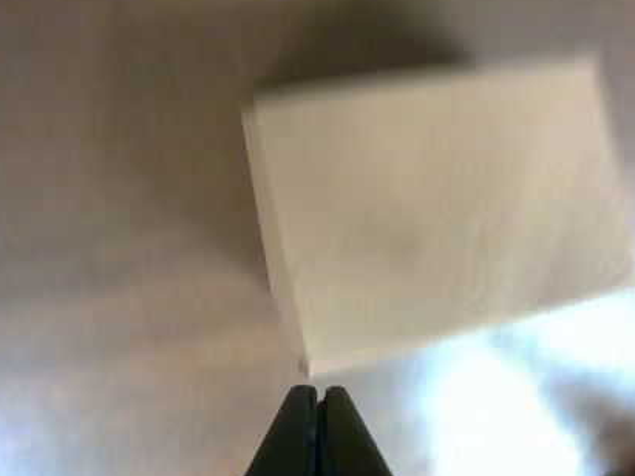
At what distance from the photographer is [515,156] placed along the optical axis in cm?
28.6

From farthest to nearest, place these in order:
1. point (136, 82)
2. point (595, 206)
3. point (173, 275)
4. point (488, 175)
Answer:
point (173, 275), point (136, 82), point (595, 206), point (488, 175)

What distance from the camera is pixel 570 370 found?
456 millimetres

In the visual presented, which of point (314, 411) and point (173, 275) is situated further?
point (173, 275)

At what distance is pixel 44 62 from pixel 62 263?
13.0 centimetres

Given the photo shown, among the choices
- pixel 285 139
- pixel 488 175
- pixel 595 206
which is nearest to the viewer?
pixel 285 139

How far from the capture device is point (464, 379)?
1.414ft

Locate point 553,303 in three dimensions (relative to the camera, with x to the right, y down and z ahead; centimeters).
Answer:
(14.8, 4.1, 31.1)

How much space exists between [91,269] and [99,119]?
0.101 m

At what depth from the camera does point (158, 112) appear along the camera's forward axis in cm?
33.5

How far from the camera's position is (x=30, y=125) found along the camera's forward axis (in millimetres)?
320

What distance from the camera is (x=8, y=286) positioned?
0.335 meters

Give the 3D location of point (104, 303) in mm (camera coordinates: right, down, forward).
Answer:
(-148, 45, 352)

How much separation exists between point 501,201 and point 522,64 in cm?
16.1

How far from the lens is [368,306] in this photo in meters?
0.282

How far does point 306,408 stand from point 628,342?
489mm

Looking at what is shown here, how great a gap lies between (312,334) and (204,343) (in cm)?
12.8

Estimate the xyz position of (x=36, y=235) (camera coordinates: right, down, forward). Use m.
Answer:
(-0.185, -0.002, 0.333)

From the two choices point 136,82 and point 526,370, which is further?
point 526,370

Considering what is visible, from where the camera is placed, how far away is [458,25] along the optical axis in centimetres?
36.9

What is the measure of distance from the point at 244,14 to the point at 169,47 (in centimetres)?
5.5

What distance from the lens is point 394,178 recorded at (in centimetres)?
27.2

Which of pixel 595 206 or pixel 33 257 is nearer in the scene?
pixel 595 206
